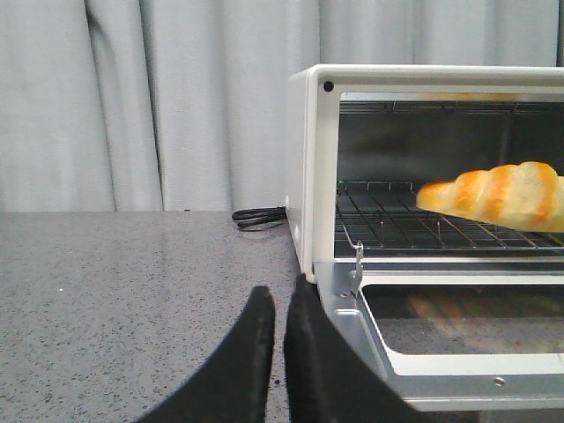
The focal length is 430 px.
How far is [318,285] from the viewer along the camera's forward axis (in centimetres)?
33.7

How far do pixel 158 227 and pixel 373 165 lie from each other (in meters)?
0.319

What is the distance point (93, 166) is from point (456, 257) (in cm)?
51.7

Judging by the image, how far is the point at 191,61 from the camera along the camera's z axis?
24.44 inches

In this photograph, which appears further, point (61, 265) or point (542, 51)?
point (542, 51)

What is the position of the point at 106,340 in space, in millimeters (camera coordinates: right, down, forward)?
(-133, 111, 330)

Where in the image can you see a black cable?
[257, 217]

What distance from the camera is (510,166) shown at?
0.359m

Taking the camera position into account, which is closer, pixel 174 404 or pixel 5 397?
pixel 174 404

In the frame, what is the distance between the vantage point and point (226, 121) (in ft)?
2.170

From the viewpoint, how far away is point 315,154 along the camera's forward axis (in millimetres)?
332

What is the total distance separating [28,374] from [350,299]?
0.733 feet

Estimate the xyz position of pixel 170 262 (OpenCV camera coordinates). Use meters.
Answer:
(-0.122, 0.074, 0.473)

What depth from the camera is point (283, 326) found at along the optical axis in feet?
0.377

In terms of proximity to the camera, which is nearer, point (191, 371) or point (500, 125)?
point (191, 371)

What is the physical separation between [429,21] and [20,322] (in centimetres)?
64.2

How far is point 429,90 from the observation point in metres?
0.330

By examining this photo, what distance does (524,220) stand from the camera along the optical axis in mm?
329
